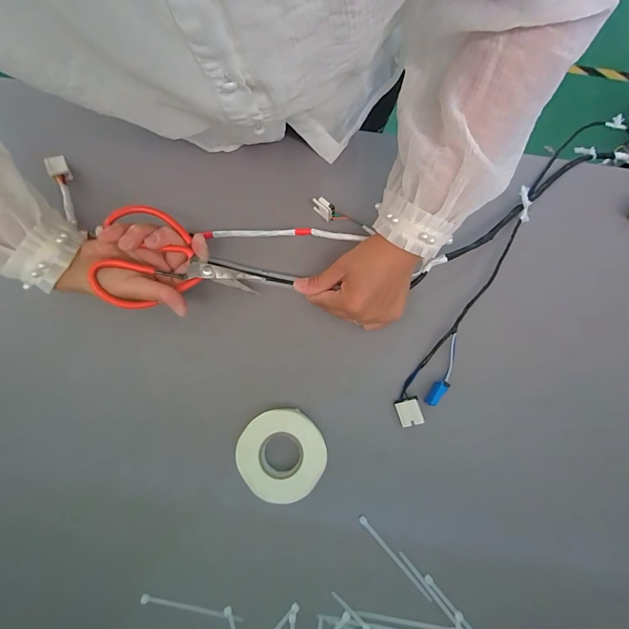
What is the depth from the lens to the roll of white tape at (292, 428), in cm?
35.8
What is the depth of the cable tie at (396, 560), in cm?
34.3
